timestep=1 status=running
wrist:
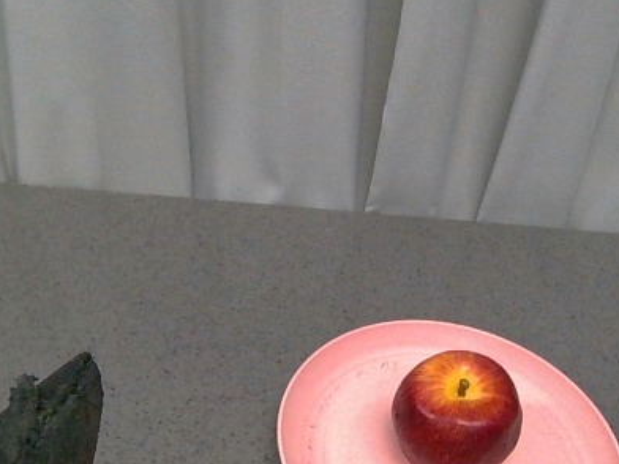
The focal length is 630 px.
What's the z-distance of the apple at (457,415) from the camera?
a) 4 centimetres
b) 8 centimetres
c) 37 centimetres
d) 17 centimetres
c
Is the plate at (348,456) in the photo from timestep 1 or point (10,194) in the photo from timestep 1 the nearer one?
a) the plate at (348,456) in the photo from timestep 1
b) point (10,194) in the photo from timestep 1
a
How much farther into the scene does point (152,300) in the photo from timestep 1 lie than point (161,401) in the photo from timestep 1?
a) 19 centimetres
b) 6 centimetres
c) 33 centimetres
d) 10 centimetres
d
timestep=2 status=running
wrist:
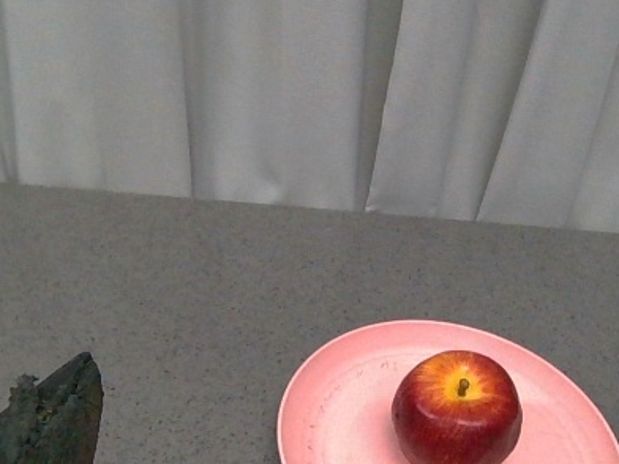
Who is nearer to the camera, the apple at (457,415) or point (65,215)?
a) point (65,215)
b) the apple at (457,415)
b
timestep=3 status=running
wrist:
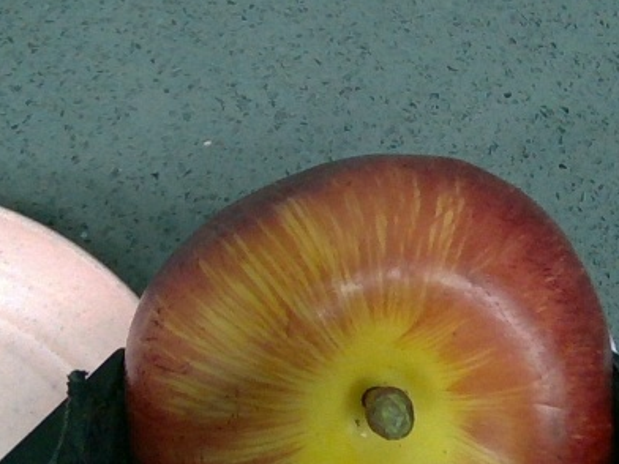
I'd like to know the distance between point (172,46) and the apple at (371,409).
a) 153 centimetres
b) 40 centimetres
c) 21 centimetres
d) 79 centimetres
c
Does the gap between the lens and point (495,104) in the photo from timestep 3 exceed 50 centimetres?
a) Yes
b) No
b
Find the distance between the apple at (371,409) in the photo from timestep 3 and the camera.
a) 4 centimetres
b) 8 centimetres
b
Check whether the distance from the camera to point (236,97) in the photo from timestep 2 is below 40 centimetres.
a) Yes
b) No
b
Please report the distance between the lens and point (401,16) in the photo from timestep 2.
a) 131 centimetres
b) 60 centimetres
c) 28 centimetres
b
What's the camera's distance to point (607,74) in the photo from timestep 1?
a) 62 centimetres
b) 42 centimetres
a
